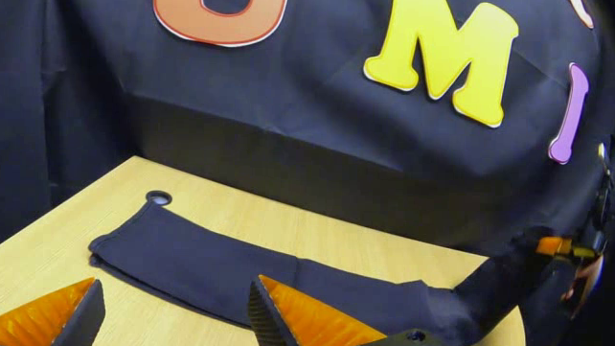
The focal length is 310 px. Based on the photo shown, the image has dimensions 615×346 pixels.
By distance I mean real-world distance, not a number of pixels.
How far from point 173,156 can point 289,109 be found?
293 millimetres

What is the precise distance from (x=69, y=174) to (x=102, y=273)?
19.36 inches

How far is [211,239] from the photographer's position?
19.34 inches

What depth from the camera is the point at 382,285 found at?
1.762ft

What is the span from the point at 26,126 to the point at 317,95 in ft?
2.194

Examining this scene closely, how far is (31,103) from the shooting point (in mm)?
471

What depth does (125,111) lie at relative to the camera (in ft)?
1.875

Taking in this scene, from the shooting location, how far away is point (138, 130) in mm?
604

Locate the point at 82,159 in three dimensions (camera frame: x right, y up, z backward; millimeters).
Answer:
(-568, 38, -630)

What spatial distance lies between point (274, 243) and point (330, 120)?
285 millimetres

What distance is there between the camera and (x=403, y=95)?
0.593m

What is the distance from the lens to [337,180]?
0.670 meters

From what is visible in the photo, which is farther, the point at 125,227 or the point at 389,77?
the point at 389,77

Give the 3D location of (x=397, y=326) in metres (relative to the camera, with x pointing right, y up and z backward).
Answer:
(0.175, -0.275, -0.440)

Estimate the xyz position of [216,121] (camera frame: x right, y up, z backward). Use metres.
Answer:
(-0.177, 0.118, -0.584)

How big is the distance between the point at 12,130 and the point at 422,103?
92.5 cm

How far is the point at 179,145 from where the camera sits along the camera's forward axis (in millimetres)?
624

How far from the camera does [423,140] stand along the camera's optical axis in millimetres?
640

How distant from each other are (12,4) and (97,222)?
0.579 meters

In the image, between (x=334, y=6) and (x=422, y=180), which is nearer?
(x=334, y=6)
